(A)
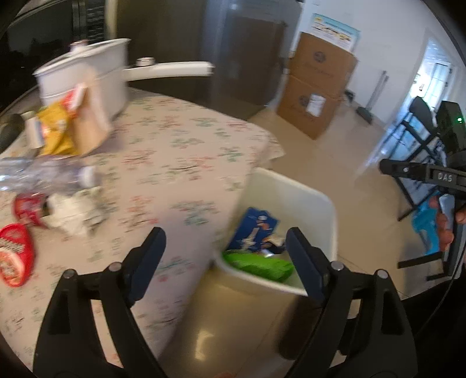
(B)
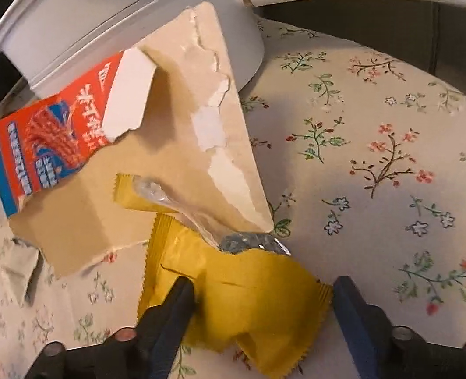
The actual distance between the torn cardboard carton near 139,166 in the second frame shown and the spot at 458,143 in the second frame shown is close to 205 mm.
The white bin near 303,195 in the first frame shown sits 373 mm from the camera.
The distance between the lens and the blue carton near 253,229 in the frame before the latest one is 450 mm.
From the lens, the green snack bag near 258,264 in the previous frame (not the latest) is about 338 mm away.
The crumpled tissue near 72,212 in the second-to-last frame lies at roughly 152 mm from the camera.
